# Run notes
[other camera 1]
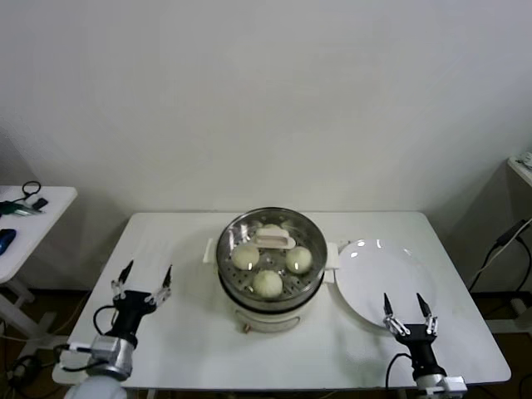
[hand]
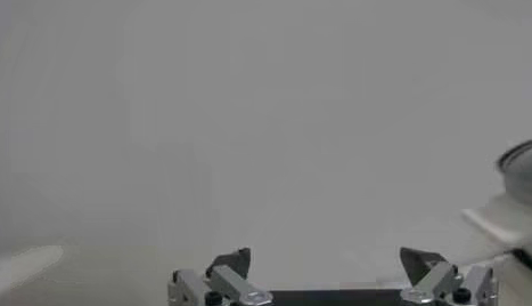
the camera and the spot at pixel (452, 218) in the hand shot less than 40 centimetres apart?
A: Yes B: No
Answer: B
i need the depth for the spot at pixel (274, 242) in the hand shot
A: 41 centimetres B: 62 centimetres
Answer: B
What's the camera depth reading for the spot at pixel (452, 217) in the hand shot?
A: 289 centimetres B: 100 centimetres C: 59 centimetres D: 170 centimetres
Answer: C
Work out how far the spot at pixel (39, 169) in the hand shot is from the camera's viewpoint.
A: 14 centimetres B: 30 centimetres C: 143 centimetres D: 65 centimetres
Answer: D
